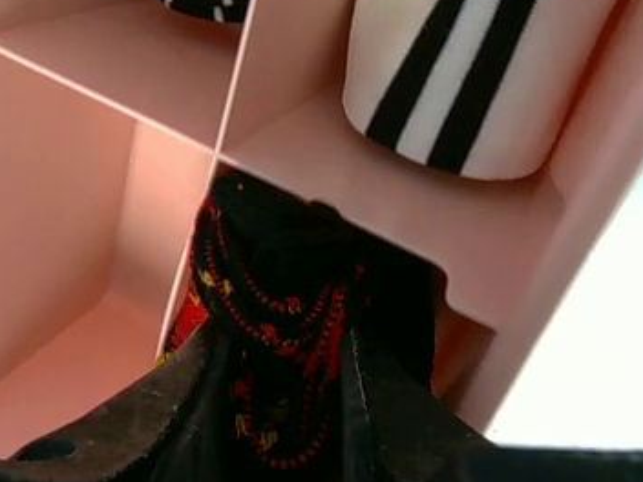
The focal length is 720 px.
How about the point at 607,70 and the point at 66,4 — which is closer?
the point at 607,70

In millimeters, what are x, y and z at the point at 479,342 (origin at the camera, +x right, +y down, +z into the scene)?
(27, 18, 125)

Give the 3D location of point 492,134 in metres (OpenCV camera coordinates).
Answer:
(0.035, -0.022, 0.146)

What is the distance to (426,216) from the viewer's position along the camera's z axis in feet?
0.459

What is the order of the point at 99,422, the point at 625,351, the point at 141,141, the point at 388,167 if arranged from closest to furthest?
the point at 99,422 → the point at 388,167 → the point at 625,351 → the point at 141,141

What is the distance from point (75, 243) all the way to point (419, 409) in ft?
0.514

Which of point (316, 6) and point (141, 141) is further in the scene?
point (141, 141)

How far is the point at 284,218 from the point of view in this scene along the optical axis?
0.446 ft

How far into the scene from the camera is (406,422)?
0.280 ft

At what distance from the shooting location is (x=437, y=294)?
14.6cm

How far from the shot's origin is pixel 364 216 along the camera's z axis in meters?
0.136

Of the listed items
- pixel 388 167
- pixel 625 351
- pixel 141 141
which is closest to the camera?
pixel 388 167

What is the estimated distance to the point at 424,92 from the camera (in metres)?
0.144

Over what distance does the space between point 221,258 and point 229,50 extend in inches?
2.63

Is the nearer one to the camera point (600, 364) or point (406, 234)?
point (406, 234)

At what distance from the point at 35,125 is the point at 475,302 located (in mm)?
120

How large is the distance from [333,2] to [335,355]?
0.253 ft

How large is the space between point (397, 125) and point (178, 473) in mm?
100

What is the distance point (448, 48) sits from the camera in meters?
0.139

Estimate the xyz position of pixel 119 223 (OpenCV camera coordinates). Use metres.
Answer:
(-0.067, -0.006, 0.238)

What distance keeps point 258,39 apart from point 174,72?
36mm

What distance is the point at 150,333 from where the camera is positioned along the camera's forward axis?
0.799 feet

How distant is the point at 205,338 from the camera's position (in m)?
0.118
